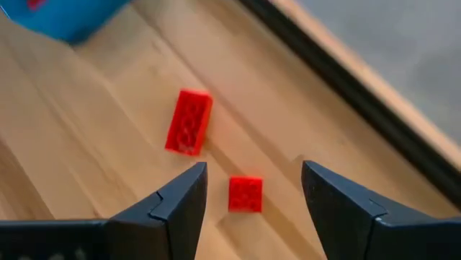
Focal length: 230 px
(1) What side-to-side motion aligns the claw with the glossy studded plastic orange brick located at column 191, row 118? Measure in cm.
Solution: left by 5.3
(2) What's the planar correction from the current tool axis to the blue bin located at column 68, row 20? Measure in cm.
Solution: left by 19.5, up by 8.0
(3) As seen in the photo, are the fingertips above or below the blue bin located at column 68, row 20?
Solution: below
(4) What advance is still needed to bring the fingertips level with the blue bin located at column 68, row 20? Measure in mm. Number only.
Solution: 188
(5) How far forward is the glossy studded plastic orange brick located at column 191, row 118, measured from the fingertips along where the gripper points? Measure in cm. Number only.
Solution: 13.1
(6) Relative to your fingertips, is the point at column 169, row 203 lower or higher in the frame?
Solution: lower
